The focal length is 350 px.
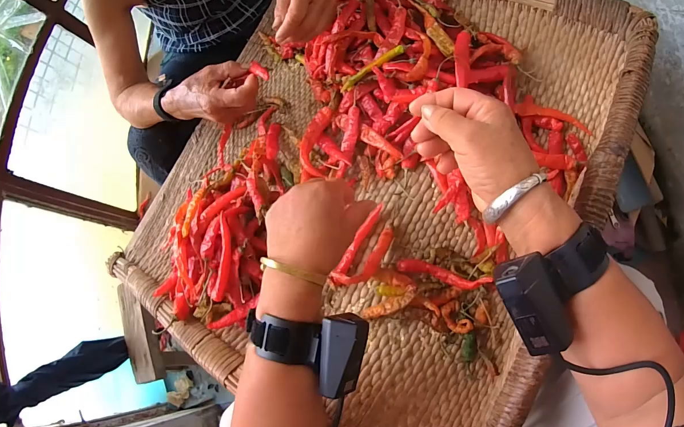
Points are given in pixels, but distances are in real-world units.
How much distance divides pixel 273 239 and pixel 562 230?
9.04 inches

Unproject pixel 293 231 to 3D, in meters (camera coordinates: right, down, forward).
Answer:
(-0.041, 0.015, 0.293)

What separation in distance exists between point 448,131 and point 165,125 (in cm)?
49.9

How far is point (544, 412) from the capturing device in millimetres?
282

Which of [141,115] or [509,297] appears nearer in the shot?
[509,297]

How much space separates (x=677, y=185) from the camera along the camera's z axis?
1.397ft

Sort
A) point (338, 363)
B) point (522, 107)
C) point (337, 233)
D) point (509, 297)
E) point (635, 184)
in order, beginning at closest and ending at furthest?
point (509, 297) → point (338, 363) → point (337, 233) → point (522, 107) → point (635, 184)

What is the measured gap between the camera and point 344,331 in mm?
259

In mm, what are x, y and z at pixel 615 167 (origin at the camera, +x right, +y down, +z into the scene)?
(233, -46, 236)

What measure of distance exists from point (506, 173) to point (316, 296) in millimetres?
172

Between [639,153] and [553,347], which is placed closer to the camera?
[553,347]

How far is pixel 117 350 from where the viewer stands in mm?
769

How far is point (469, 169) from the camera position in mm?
222

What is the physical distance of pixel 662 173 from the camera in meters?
0.466

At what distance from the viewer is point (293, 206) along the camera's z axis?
0.307 meters

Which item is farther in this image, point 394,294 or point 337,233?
point 394,294

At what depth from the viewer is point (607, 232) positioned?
0.459 meters

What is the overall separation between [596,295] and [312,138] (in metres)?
0.361

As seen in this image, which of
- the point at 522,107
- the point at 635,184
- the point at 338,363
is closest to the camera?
the point at 338,363

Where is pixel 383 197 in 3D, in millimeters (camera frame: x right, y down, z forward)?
(49, -19, 416)

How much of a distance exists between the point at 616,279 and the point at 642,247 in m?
0.551

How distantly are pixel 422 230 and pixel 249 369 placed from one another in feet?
0.786

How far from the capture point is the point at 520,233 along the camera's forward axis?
214mm
